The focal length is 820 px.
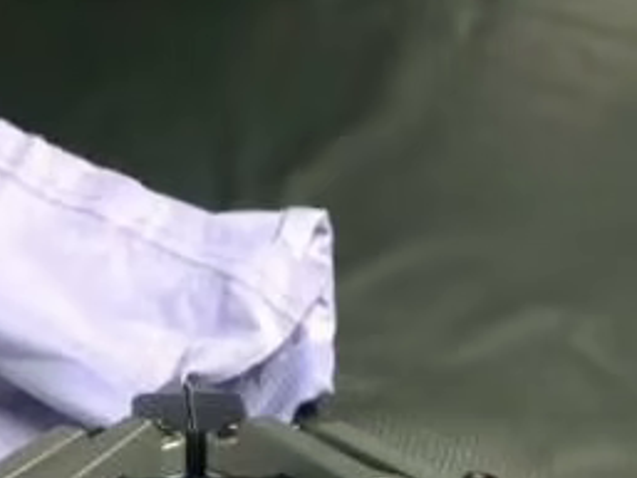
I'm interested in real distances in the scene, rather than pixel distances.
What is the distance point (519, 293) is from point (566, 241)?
34 mm

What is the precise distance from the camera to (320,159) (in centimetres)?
34.7

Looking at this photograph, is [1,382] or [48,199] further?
[48,199]

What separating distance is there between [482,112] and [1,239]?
8.55 inches

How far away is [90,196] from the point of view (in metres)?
0.29

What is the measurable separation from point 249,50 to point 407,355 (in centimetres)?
17.1

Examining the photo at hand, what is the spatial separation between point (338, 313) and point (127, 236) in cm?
7.9

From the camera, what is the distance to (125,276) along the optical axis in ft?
0.89

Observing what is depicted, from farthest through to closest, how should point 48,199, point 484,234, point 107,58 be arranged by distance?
point 107,58 → point 484,234 → point 48,199

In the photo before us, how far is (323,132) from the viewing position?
35.7 centimetres

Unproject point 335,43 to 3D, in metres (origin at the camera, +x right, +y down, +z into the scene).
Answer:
(0.007, -0.094, 0.397)

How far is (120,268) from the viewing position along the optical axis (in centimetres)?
27.3

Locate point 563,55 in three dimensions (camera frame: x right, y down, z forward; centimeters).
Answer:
(11.1, -8.6, 40.8)

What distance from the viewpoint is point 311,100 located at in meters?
0.37

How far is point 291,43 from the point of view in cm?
39.4

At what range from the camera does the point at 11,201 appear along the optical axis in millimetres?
279

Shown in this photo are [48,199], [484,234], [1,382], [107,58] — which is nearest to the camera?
[1,382]

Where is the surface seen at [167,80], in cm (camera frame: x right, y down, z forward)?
(-6.9, -7.3, 36.7)

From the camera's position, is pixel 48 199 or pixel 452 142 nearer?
pixel 48 199

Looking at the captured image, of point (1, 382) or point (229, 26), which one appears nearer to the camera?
point (1, 382)

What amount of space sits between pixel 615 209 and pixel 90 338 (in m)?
0.21

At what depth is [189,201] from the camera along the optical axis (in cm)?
32.2
